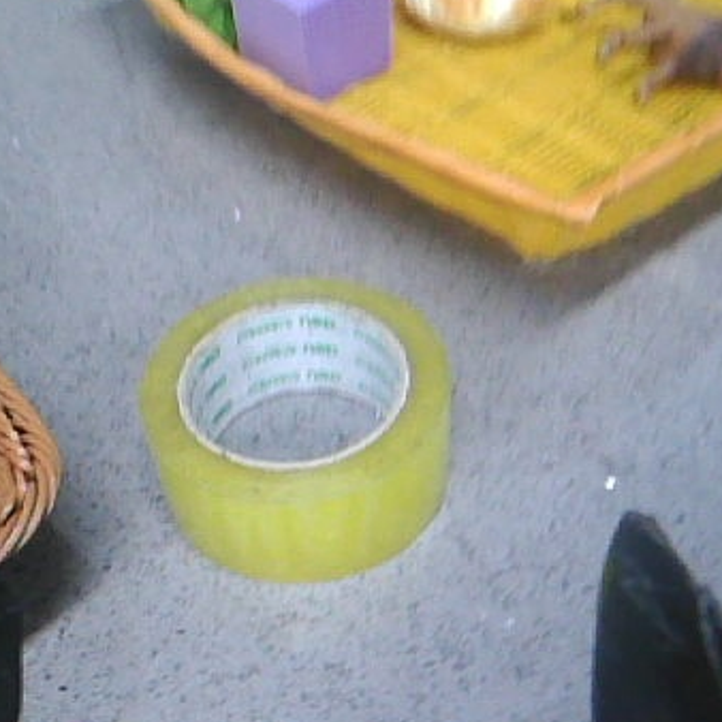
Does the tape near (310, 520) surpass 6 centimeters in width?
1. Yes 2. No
1
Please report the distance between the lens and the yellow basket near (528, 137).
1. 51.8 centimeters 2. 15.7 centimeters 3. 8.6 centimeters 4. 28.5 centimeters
1
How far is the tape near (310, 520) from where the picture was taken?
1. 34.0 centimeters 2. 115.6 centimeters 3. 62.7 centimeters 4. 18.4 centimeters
1
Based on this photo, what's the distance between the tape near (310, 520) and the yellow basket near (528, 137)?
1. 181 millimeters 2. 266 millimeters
2
